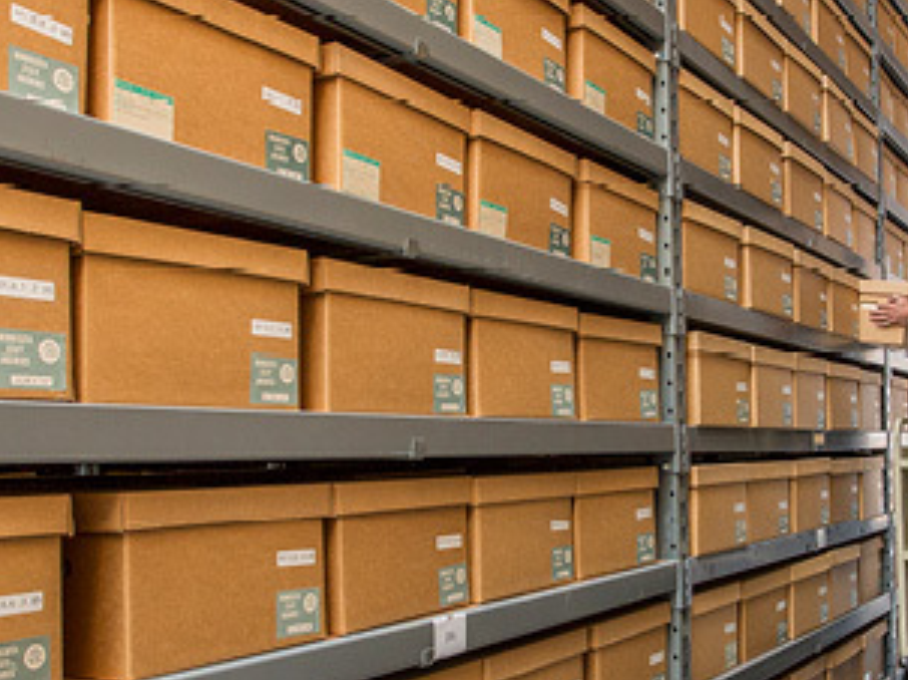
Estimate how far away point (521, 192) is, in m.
2.234
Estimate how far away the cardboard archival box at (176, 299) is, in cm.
146.9
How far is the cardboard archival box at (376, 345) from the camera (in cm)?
181.9
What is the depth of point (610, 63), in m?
2.562
